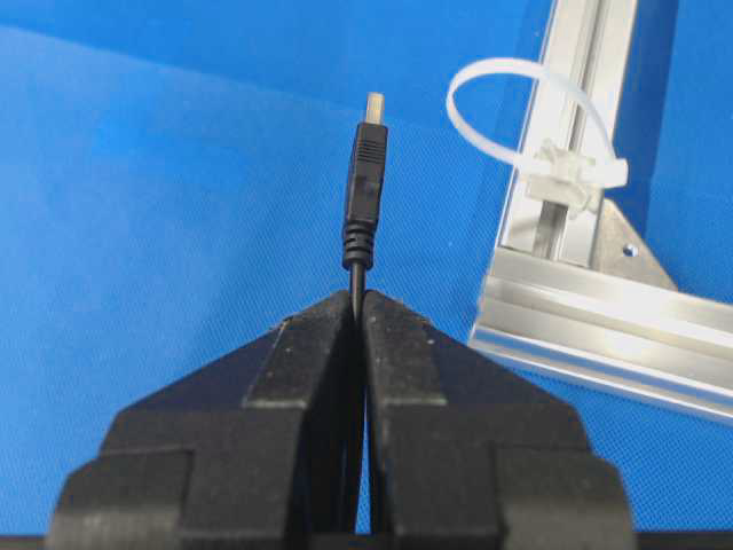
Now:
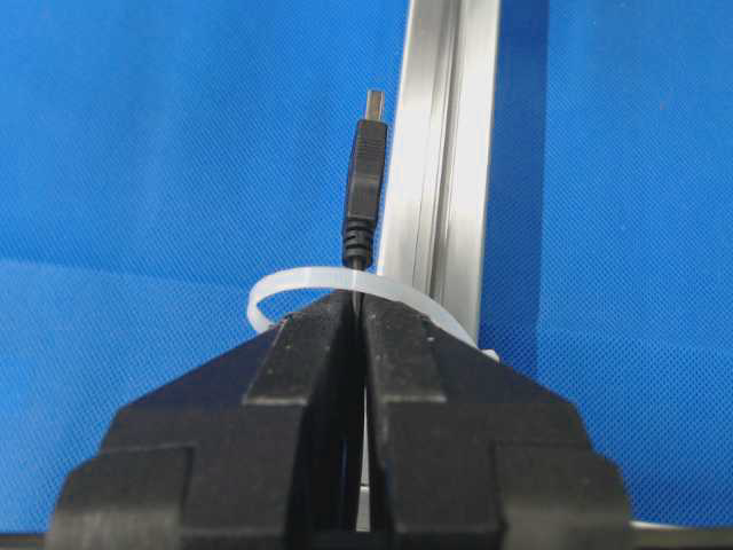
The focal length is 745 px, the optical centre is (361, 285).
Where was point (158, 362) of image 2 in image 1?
[346, 168]
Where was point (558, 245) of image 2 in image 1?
[677, 122]
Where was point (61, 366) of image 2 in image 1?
[271, 161]
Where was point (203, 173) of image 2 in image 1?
[390, 35]
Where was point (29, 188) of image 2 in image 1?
[252, 31]
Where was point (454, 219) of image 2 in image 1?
[599, 76]
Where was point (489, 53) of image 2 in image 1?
out of view
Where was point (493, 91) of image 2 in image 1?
out of view
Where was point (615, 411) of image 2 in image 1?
[710, 250]
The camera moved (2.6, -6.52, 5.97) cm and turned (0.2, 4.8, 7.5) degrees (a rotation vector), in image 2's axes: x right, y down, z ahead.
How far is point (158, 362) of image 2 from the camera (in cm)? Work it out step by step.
Match in image 1: (346, 168)
Lens distortion: small
Without the rotation = (346, 168) rotated by (-0.2, -4.8, -7.5) degrees = (268, 177)
Parallax in y = 177 − 362 = -185 px
Pixels from centre = 177 − 285 = -108 px
Depth = (focal length × move down − pixels from centre × move ahead) / parallax = (745 × (-6.52) − (-108) × 5.97) / (-185) = (-4857.4 − (-644.76)) / (-185) = -4212.64 / (-185) = 22.8 cm
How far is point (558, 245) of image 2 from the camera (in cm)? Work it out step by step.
Match in image 1: (677, 122)
Lens distortion: small
Without the rotation = (677, 122) rotated by (-0.2, -4.8, -7.5) degrees = (583, 95)
Parallax in y = 95 − 245 = -150 px
Pixels from centre = 95 − 285 = -190 px
Depth = (focal length × move down − pixels from centre × move ahead) / parallax = (745 × (-6.52) − (-190) × 5.97) / (-150) = (-4857.4 − (-1134.3)) / (-150) = -3723.1 / (-150) = 24.8 cm
